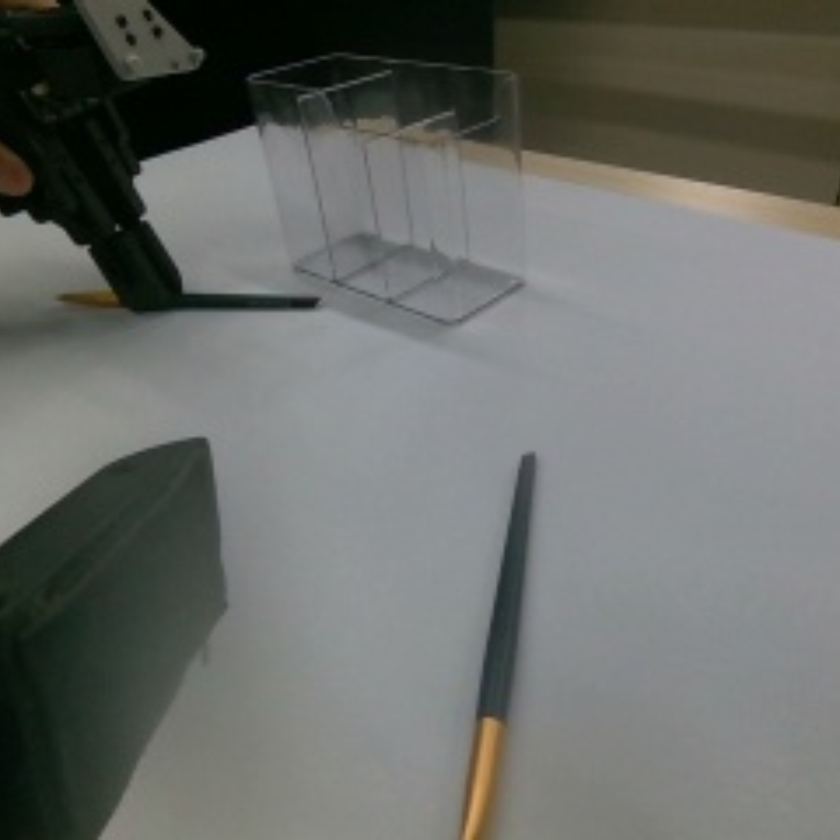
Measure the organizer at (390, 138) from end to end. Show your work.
Physical size ≈ 12.1 cm
Edges: (383, 62), (392, 303)
Size in pixels = √((392 − 383)² + (303 − 62)²) = 241 px
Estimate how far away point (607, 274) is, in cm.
39.1
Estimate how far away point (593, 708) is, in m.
0.19
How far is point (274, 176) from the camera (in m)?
0.39
